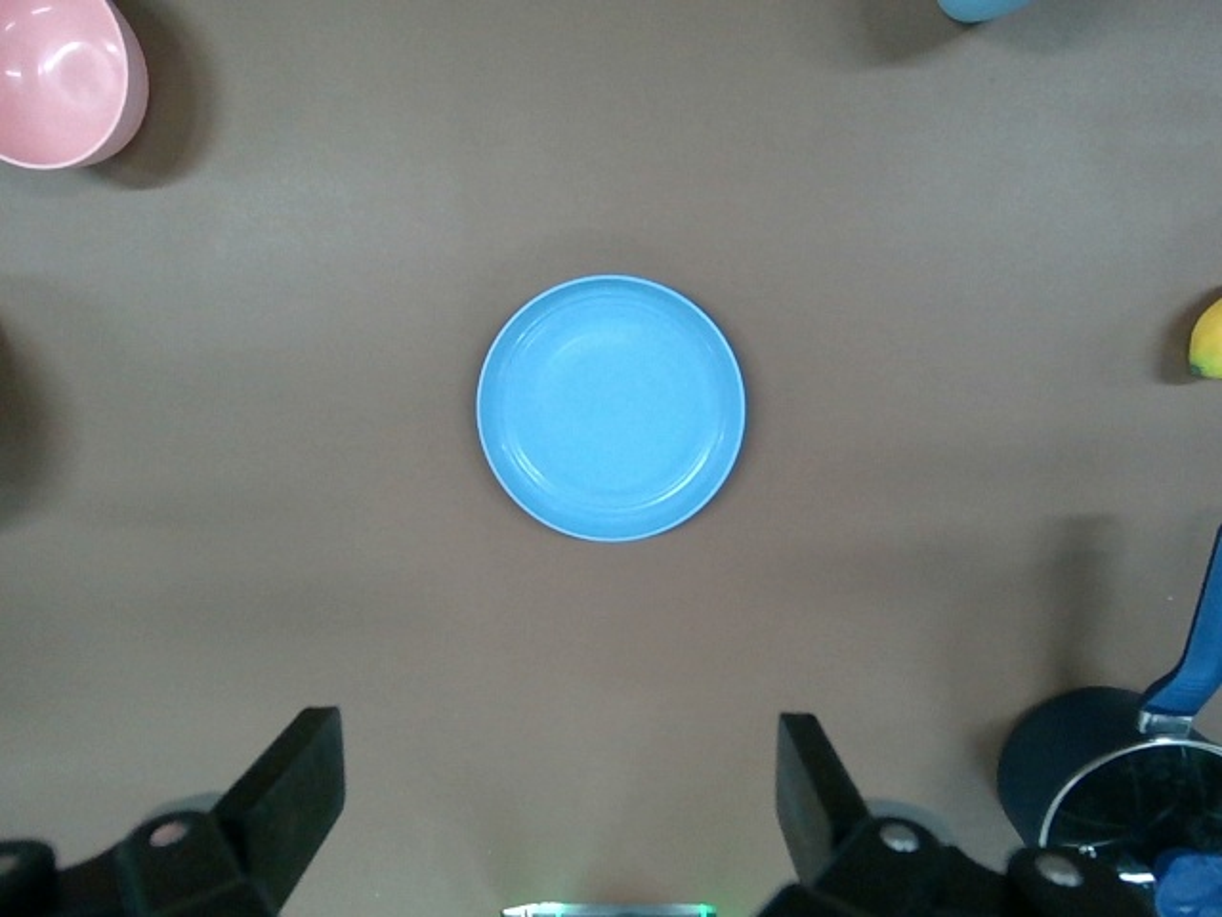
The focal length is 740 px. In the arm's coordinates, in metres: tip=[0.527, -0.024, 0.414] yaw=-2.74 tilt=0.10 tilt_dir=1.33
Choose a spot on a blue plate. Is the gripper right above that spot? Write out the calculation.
Blue plate: at (608, 402)
Where the gripper would land: (628, 434)
Error right in the image ≈ -0.015 m
Error up in the image ≈ 0.025 m
Image right, in the arm's axes = (cos(yaw), sin(yaw)) = (cos(-2.74), sin(-2.74)) = (-0.920, -0.391)
Image up, in the arm's axes = (-sin(yaw), cos(yaw)) = (0.391, -0.920)
Move = error right × image right + error up × image up = -0.015 × (-0.920, -0.391) + 0.025 × (0.391, -0.920) = (0.024, -0.017) m
Goal = tip + move = (0.527, -0.024) + (0.024, -0.017) = (0.551, -0.041) m
Length of the move = √(0.024² + (-0.017)²) = 0.029 m
Lined up (within 0.02 m)? 0.029 ≥ 0.02, so no
